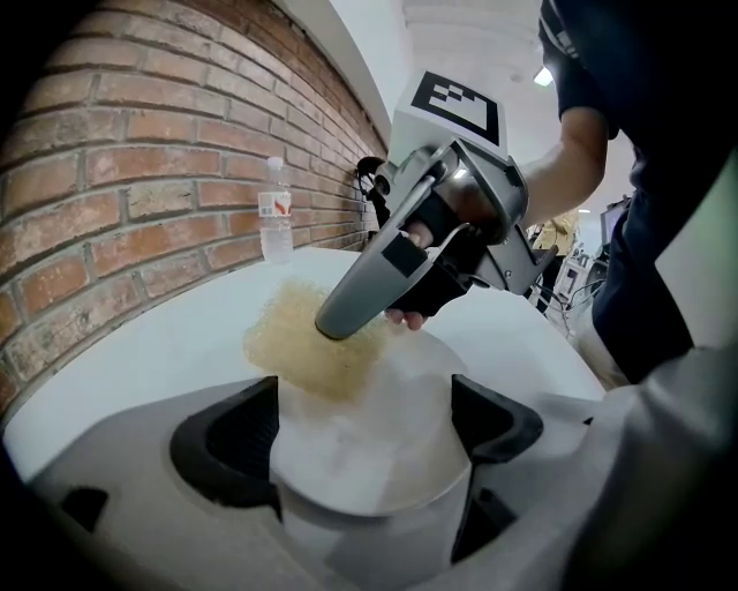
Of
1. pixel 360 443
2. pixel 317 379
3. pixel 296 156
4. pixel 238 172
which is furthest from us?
pixel 296 156

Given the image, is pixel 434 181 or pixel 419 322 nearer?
pixel 434 181

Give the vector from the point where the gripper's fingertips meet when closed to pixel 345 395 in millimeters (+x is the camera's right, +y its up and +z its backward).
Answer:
(-25, -20, -6)

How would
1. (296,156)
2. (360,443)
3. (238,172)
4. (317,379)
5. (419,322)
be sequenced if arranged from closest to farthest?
(360,443)
(317,379)
(419,322)
(238,172)
(296,156)

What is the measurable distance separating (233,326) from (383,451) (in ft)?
0.625

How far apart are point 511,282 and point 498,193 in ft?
0.229

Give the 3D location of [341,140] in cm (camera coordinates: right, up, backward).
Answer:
(-11.6, 66.1, -59.5)

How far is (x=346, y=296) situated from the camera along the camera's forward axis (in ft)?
0.361

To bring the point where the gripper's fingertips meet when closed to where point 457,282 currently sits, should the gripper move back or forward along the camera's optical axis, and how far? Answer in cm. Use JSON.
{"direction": "forward", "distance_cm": 3.7}

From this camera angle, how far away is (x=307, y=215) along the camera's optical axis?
0.524m

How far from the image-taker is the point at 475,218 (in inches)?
4.13

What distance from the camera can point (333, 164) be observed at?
59.3cm

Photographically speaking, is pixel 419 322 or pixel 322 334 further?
pixel 419 322

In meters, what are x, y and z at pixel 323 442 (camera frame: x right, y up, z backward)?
(-0.026, -0.086, -0.082)

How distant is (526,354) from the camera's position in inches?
5.77

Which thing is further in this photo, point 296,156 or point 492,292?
point 296,156

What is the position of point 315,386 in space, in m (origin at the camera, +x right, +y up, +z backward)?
(-0.037, -0.062, -0.108)

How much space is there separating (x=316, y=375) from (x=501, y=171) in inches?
7.36

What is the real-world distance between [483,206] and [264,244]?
388mm

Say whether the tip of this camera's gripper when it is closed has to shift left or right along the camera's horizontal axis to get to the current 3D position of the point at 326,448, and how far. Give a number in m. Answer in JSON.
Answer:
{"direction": "left", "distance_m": 0.032}

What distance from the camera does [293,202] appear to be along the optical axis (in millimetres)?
448

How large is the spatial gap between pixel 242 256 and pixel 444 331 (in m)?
0.409

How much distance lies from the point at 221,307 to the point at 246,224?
220 mm

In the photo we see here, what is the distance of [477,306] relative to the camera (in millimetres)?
241

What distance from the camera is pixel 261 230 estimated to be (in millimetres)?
327

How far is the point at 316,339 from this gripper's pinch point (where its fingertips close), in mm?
52

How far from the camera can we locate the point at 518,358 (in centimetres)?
14.4
